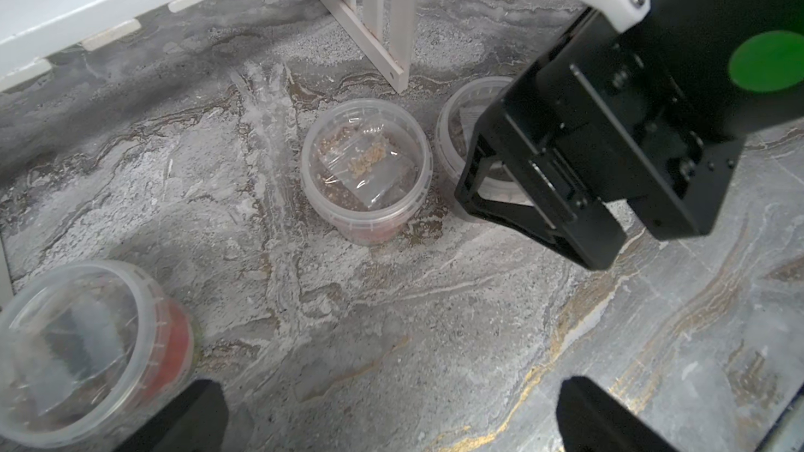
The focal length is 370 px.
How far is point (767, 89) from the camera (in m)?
0.097
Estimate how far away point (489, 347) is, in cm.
21.2
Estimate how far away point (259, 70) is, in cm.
29.0
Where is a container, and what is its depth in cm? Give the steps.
Position in the image: (88, 346)
Edges: (32, 281), (120, 420)
Span in the image = √((120 − 32)² + (420 − 281)²) = 165 px
Real span ≈ 7.0 cm
Distance from the camera = focal length × real span / span in the image = 370 × 7.0 / 165 = 15.7 cm
